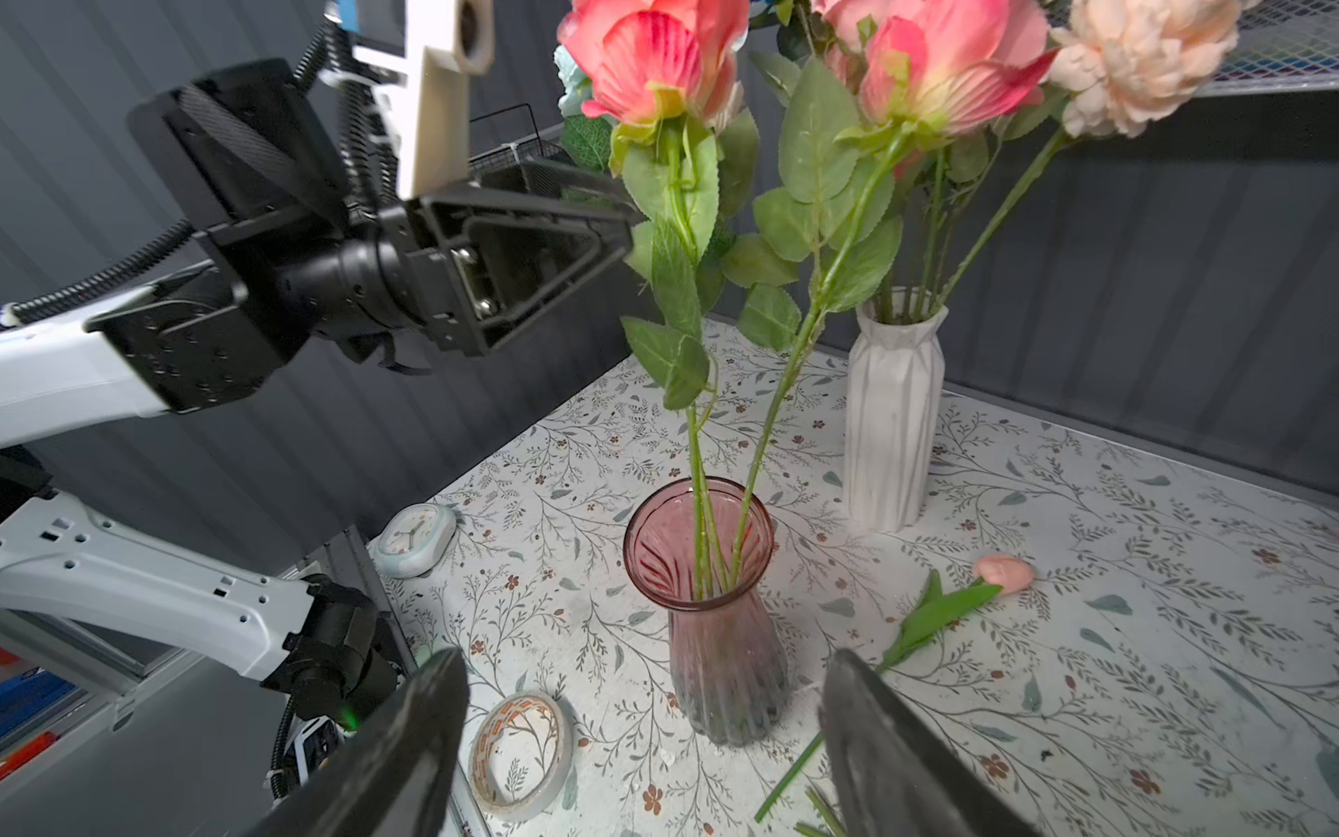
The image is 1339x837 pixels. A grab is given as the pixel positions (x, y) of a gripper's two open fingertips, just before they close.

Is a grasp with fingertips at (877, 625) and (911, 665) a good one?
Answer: No

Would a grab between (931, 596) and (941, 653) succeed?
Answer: Yes

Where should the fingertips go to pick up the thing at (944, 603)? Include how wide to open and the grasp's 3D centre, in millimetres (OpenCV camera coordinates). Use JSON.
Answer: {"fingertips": [[935, 594], [971, 633]], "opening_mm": 40, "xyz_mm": [286, 178, 434]}

